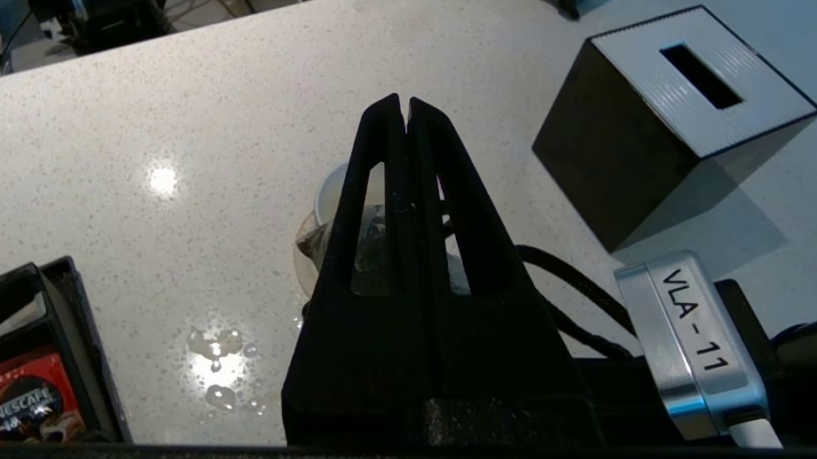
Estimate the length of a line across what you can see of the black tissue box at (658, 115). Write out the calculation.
True size ≈ 19.6 cm
Edges: (567, 195), (743, 42)
Size in the image = sqrt((743 - 567)^2 + (195 - 42)^2) = 233 px
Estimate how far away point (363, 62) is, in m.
0.653
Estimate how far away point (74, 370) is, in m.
0.367
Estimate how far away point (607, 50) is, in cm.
46.2
